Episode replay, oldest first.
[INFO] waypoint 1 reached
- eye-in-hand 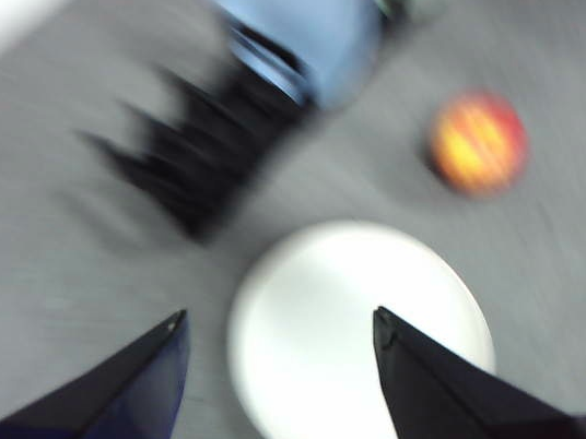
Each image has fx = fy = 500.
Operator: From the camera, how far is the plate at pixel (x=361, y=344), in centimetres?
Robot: It's roughly 42.5 cm from the lens.
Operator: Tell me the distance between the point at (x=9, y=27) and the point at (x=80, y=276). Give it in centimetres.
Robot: About 40.8 cm.
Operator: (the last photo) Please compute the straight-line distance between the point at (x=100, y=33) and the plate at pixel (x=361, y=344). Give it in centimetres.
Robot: Straight line: 52.4 cm.
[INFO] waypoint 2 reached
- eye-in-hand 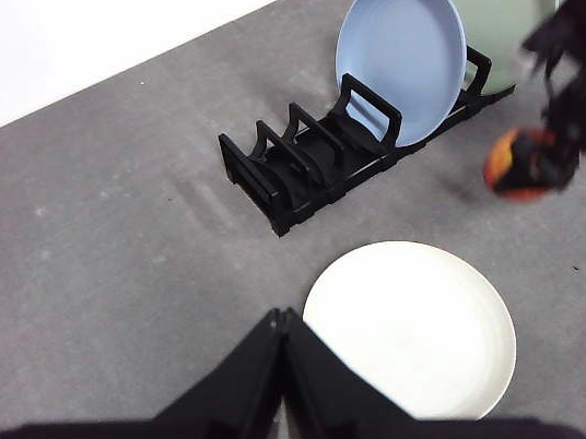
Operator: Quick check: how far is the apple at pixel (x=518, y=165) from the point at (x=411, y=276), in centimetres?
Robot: approx 15.4 cm
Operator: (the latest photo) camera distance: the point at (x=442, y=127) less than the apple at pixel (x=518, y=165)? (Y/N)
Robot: N
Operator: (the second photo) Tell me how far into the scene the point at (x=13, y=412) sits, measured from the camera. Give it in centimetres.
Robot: 48.7 cm or so.
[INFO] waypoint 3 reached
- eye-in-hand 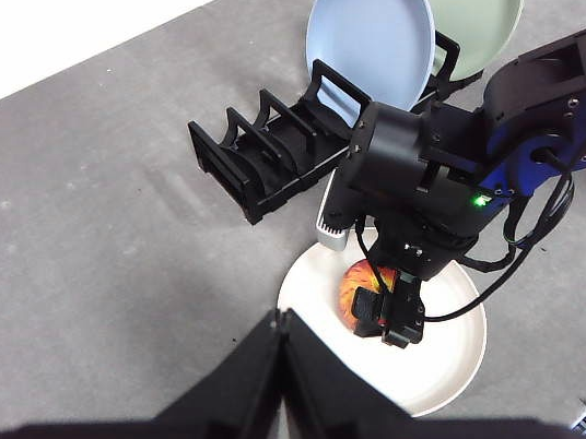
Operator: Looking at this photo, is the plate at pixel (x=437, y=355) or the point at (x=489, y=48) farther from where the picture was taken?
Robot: Probably the point at (x=489, y=48).
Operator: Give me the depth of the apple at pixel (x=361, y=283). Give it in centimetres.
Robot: Its depth is about 48.1 cm.
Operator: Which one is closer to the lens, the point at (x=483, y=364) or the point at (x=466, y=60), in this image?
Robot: The point at (x=483, y=364), I think.
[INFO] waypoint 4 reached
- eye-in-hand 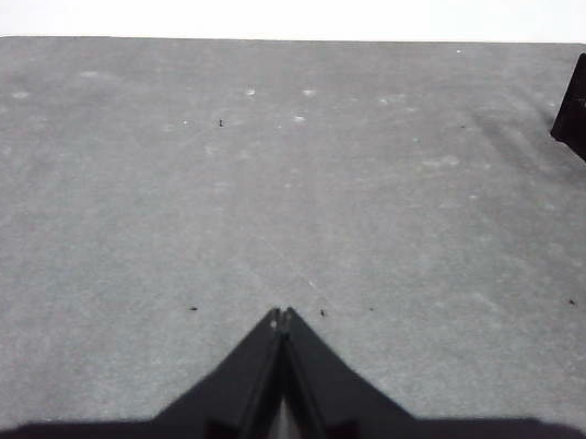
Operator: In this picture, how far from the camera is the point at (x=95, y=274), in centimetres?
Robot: It's 30.0 cm away.
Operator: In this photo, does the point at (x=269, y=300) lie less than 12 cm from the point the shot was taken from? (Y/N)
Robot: N
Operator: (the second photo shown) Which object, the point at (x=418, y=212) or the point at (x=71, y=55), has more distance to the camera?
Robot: The point at (x=71, y=55), I'd say.
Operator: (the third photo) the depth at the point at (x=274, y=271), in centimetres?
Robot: Roughly 55.1 cm from the viewpoint.
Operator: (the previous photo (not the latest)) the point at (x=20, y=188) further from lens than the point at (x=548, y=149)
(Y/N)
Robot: Y
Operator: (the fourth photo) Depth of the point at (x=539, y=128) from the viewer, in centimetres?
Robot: Its depth is about 50.0 cm.
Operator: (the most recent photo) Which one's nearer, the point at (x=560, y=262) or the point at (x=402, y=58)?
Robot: It looks like the point at (x=560, y=262) is nearer.
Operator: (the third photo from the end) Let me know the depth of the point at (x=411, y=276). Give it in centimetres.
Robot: Somewhere near 53.8 cm.
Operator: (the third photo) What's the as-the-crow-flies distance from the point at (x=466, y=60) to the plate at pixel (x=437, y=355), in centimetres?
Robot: Just about 39.2 cm.
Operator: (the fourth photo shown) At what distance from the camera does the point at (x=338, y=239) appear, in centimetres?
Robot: The depth is 34.0 cm.
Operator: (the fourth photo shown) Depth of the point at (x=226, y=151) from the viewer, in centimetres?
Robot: It's roughly 43.8 cm from the lens.
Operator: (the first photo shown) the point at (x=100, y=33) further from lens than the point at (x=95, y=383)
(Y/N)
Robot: Y
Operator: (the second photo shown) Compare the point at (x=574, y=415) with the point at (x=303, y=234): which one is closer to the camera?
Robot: Should be the point at (x=574, y=415).
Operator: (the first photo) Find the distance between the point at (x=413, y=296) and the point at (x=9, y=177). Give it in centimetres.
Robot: It's about 46.6 cm.
